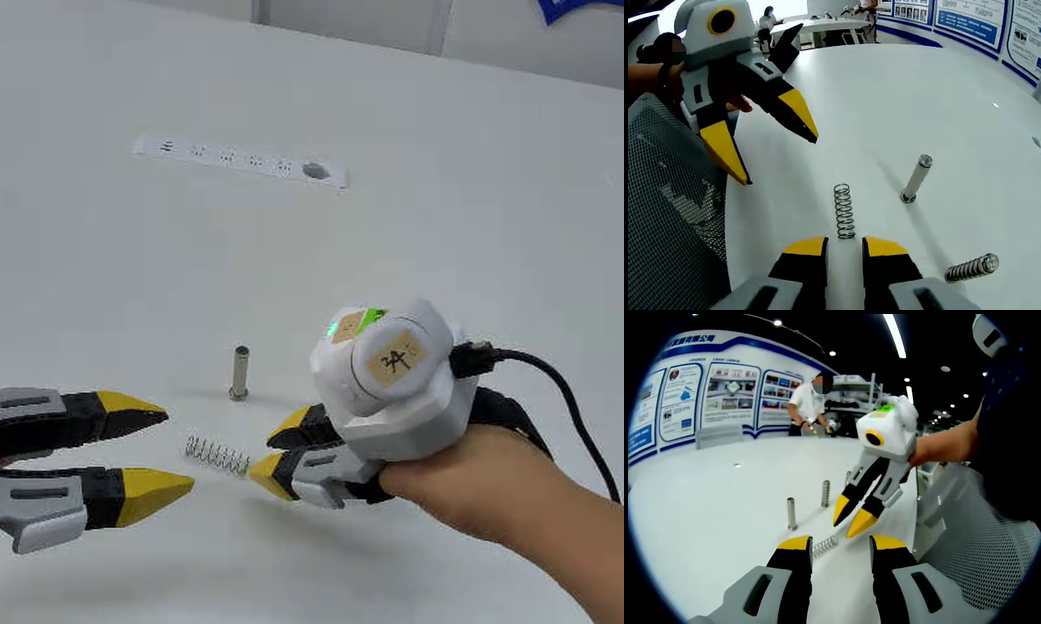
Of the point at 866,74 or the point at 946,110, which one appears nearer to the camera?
the point at 946,110

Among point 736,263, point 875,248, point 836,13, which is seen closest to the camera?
point 875,248

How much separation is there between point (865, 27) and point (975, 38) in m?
1.52

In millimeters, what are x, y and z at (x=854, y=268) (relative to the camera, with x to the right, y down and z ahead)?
(15, 94, 123)

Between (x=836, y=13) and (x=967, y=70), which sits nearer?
(x=967, y=70)

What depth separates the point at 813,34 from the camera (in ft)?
10.25

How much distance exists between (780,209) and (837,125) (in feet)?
0.46

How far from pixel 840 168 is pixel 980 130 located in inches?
10.06

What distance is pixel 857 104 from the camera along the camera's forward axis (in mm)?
285

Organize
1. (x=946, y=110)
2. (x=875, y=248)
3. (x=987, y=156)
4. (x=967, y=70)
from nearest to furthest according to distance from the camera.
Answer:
(x=875, y=248)
(x=987, y=156)
(x=946, y=110)
(x=967, y=70)

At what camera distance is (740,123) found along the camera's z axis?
0.28m

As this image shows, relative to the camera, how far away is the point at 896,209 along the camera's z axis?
157 mm

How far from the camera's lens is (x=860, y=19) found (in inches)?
75.60

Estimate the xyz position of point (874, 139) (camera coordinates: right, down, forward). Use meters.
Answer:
(0.052, -0.020, 0.225)

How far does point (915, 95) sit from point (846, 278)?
12.67 inches

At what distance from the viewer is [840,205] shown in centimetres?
16.5

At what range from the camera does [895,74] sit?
379 millimetres

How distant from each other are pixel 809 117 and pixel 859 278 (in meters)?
0.14

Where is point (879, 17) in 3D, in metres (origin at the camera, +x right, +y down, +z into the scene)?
(0.987, -3.227, 3.119)

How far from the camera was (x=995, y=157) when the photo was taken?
0.19 meters

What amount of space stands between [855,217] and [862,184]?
3.8cm

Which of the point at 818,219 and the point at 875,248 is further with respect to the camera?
the point at 818,219

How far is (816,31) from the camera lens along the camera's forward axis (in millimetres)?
1644
